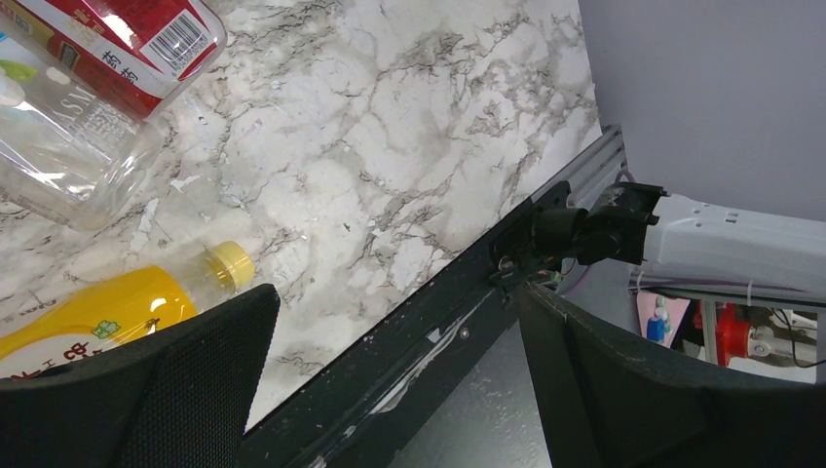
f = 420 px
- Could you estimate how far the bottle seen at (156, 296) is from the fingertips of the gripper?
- around 14.7 cm
